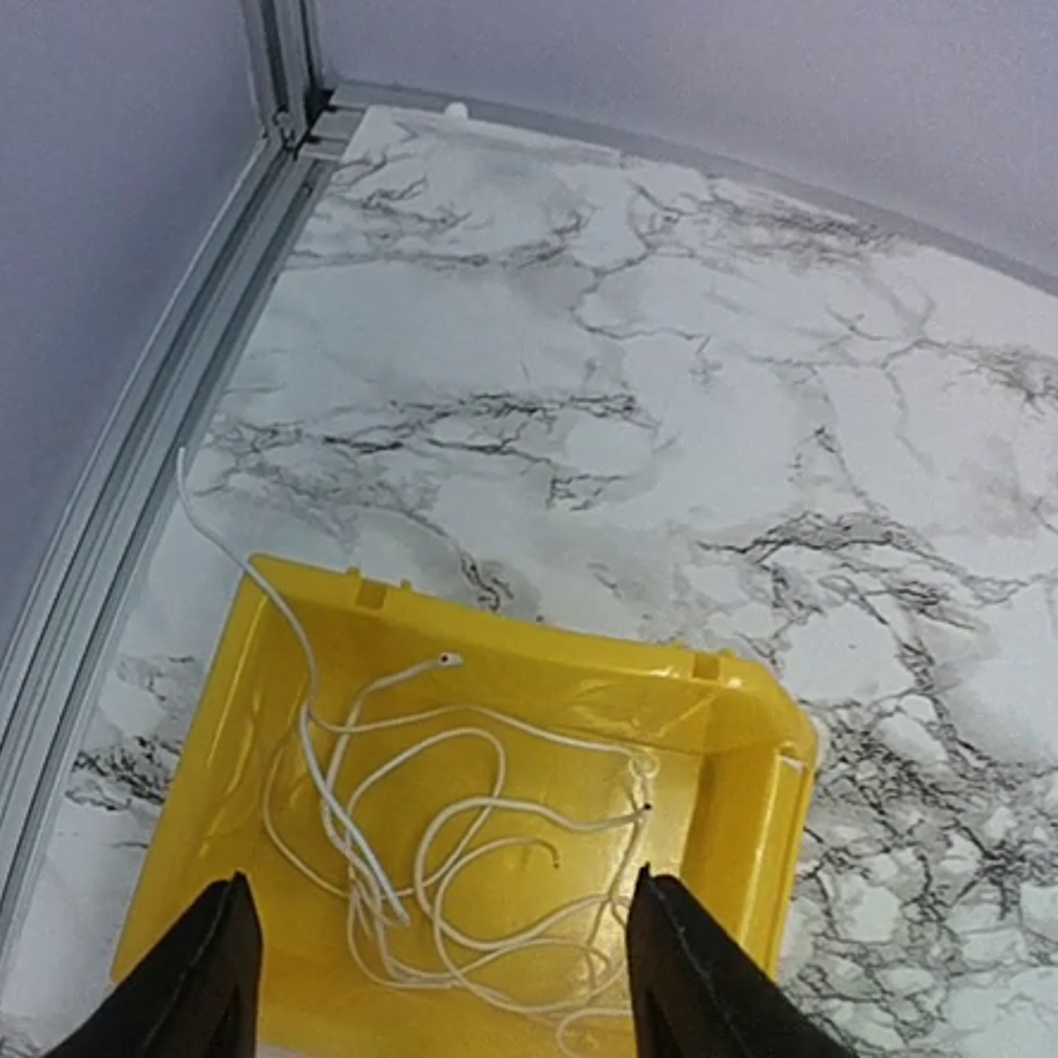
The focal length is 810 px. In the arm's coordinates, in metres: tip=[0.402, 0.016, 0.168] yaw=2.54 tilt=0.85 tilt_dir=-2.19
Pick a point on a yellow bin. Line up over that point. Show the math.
Yellow bin: at (732, 742)
Spot straight below the gripper: (440, 874)
Gap right in the image ≈ 0.092 m
Gap up in the image ≈ 0.037 m
Image right, in the arm's axes = (cos(yaw), sin(yaw)) = (cos(2.54), sin(2.54)) = (-0.824, 0.566)
Image up, in the arm's axes = (-sin(yaw), cos(yaw)) = (-0.566, -0.824)
Move = gap right × image right + gap up × image up = 0.092 × (-0.824, 0.566) + 0.037 × (-0.566, -0.824) = (-0.097, 0.022) m
New position = tip + move = (0.402, 0.016) + (-0.097, 0.022) = (0.305, 0.038) m
Distance to move = √((-0.097)² + 0.022²) = 0.099 m
Lined up before the move (within 0.02 m)? 0.099 ≥ 0.02, so no
